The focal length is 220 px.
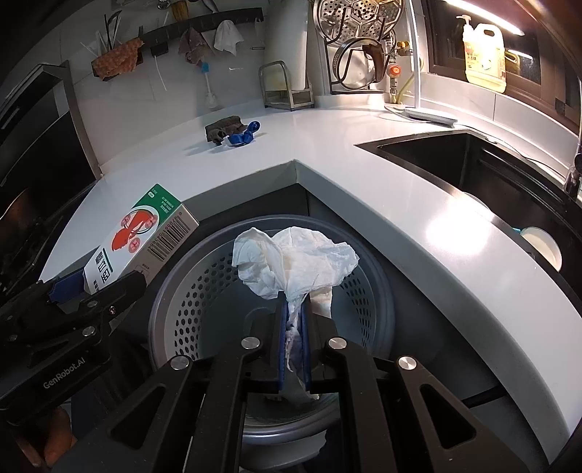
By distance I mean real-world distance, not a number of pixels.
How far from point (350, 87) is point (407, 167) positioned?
18.53 inches

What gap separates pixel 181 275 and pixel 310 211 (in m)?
0.219

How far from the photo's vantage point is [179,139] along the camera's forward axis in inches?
23.32

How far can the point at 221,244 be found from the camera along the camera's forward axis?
0.300m

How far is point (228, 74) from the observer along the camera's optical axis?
1.907ft

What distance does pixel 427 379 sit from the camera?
5.3 centimetres

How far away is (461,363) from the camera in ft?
0.429

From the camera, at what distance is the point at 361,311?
256 mm

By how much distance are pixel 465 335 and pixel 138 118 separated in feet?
3.022

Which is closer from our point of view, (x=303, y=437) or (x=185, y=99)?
(x=303, y=437)

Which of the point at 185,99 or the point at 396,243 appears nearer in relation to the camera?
the point at 396,243

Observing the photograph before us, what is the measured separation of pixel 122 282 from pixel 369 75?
761mm

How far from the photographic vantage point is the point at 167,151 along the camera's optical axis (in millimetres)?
484

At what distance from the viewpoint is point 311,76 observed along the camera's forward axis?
20.38 inches

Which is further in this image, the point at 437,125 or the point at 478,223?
the point at 437,125

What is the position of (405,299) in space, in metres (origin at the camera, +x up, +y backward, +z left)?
(-0.049, -0.192, -0.108)

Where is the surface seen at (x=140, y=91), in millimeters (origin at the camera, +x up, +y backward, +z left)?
(523, -475, 507)

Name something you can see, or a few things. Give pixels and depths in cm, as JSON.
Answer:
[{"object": "crumpled tissue", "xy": [294, 262], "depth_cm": 11.9}, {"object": "perforated bin", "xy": [367, 291], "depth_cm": 22.8}]
